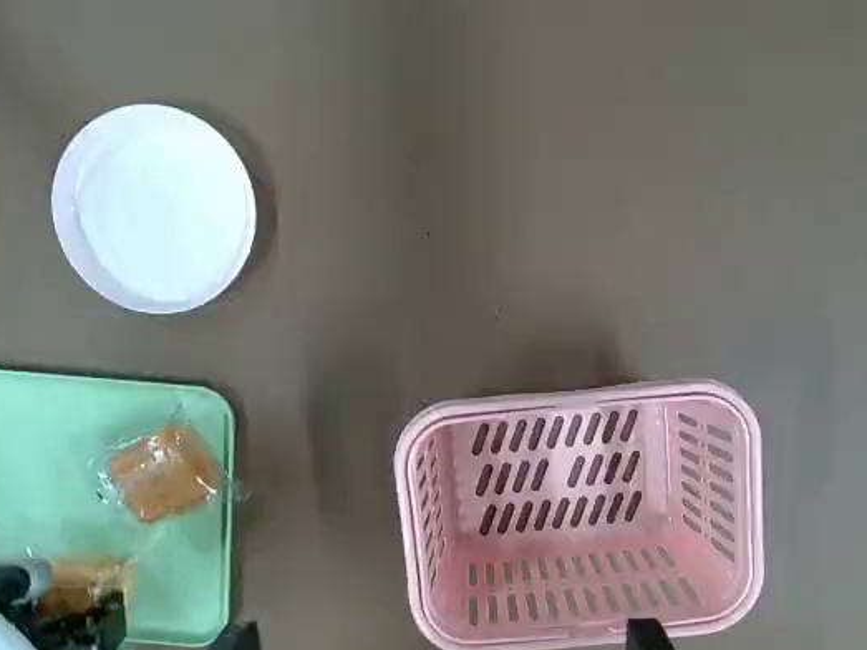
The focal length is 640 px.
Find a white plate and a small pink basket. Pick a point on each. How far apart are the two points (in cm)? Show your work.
White plate: pixel (153, 194), depth ≈ 59.0 cm
Small pink basket: pixel (566, 514), depth ≈ 64.3 cm
Difference across the image ≈ 49.3 cm
Depth difference = 64.3 - 59.0 = 5.3 cm
Distance = √(difference across the image² + depth difference²) = √(49.3² + 5.3²) = 49.6 cm
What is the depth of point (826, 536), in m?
0.65
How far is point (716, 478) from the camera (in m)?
0.54
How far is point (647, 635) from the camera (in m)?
0.13
